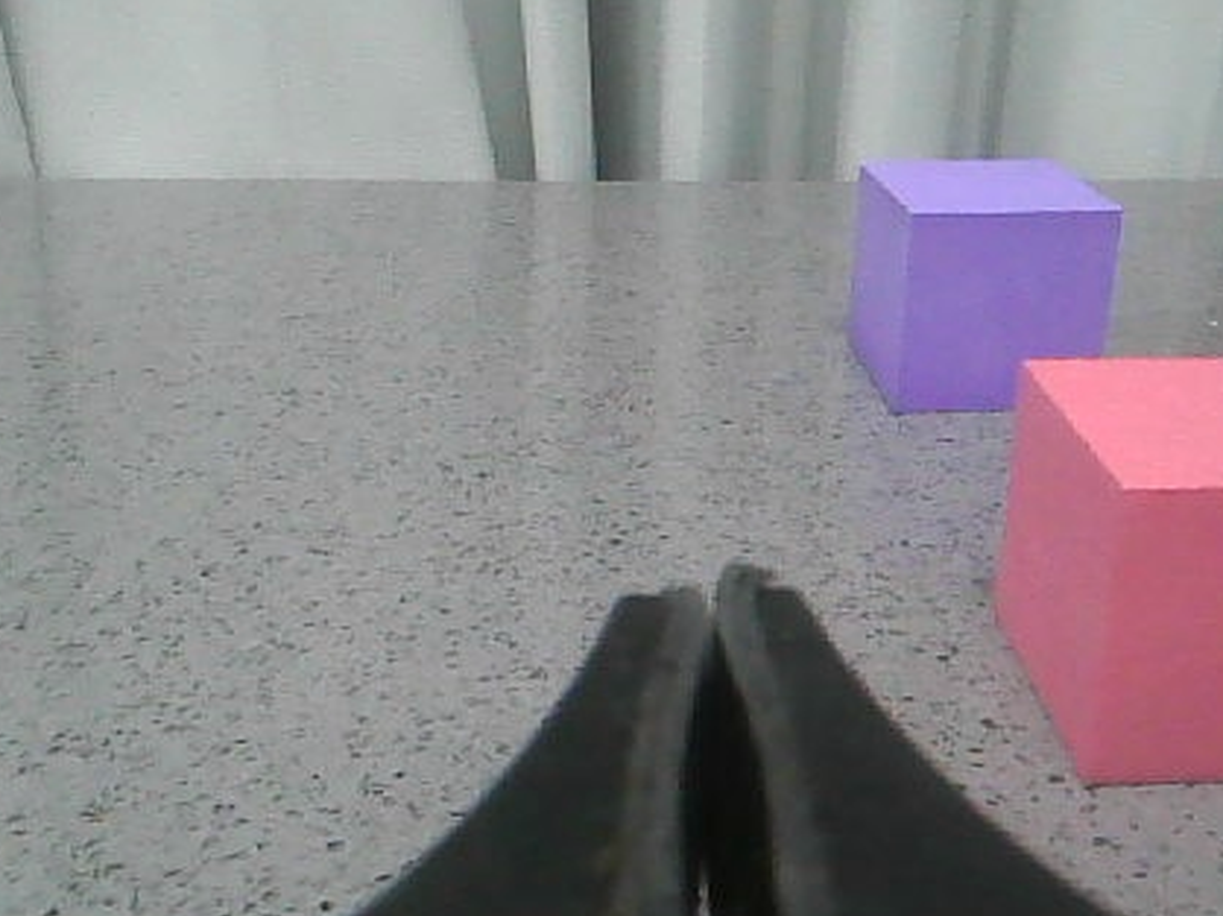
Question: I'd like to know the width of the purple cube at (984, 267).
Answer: It's about 3.1 inches across.

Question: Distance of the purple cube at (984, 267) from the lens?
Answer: Around 15.7 inches.

